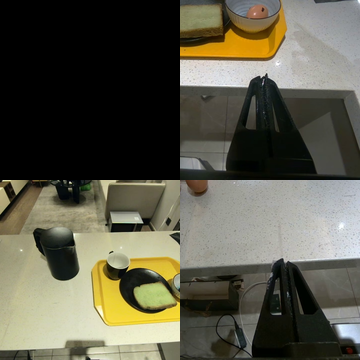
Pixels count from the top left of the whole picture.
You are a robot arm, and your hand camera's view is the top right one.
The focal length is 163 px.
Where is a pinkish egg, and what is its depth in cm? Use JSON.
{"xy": [257, 12], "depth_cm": 34.2}
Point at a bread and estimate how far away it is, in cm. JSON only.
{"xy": [192, 19], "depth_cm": 34.2}
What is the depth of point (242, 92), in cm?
32.1
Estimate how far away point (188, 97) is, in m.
1.216
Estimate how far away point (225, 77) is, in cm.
31.5
